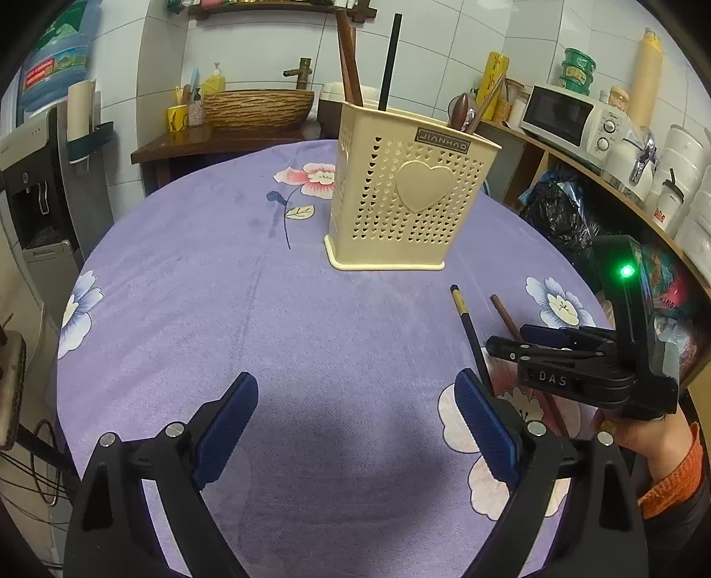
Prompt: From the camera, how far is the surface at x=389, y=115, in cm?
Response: 16.3

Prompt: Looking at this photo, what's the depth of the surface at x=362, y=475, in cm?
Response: 13.7

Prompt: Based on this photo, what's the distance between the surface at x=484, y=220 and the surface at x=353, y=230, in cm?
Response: 31.8

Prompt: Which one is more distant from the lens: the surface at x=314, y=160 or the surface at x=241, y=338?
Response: surface at x=314, y=160

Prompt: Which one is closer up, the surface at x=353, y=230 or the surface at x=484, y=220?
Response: surface at x=353, y=230

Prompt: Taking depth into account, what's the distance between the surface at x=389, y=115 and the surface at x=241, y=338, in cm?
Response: 19.5

